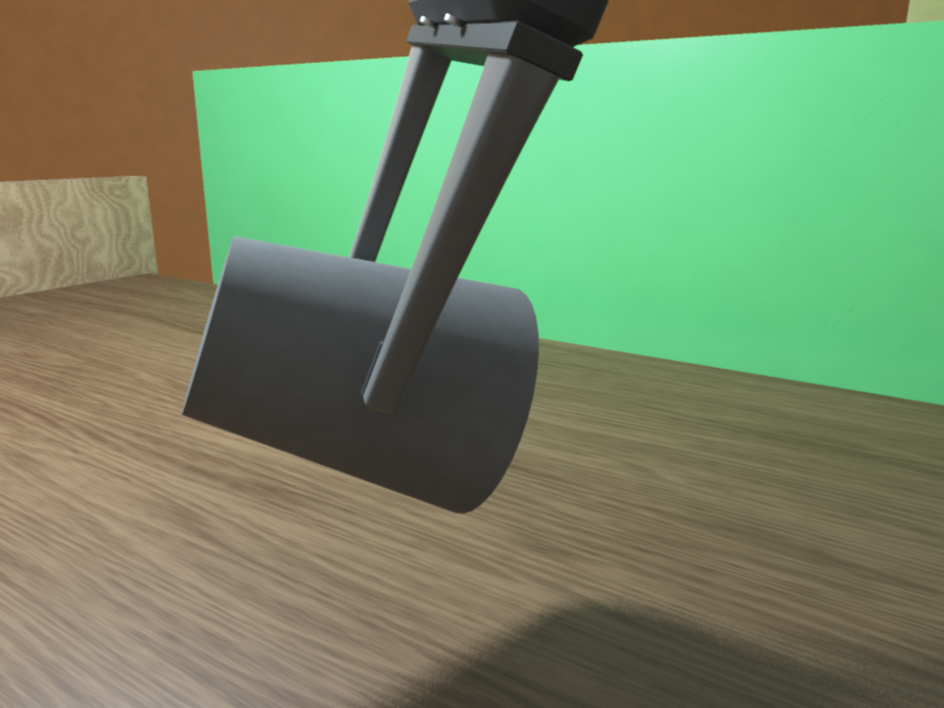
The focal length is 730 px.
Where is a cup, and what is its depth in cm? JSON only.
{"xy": [322, 352], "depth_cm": 19.0}
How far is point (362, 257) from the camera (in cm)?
25.1
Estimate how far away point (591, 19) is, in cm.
14.6
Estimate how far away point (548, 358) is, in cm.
57.7
